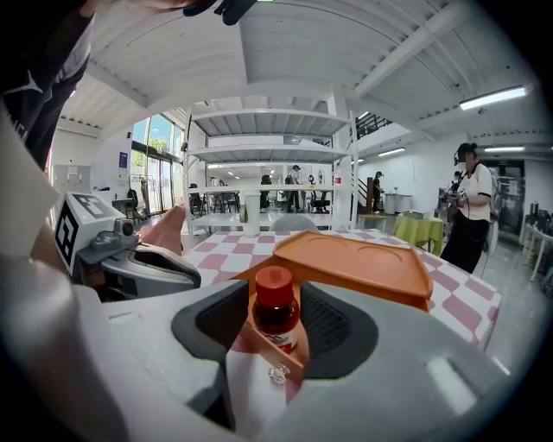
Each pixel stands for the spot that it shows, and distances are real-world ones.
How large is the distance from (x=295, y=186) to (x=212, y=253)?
117.8 centimetres

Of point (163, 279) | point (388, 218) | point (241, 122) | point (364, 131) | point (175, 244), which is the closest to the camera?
point (163, 279)

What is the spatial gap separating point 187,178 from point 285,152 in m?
1.16

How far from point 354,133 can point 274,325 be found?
186.9 centimetres

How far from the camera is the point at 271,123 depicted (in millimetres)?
1445

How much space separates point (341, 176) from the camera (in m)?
1.66

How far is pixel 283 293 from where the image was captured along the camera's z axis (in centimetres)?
8.6

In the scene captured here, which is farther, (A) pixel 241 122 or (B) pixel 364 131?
(B) pixel 364 131

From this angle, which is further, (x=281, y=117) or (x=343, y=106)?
(x=343, y=106)

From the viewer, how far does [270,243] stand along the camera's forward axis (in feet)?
1.51

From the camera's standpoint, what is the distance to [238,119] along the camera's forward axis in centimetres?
131.7

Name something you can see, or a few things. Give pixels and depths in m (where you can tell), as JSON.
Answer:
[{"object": "person", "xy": [471, 207]}, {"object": "bottle", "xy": [275, 312], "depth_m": 0.086}]

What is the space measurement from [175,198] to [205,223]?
19.851 feet

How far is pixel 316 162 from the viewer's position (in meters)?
1.91

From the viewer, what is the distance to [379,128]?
2.99 metres

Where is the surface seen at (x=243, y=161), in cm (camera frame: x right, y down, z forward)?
(-47.2, -88.0, 185.2)

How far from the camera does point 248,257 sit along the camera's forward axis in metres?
0.35

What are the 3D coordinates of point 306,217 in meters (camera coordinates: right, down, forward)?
(0.206, -0.007, 0.830)
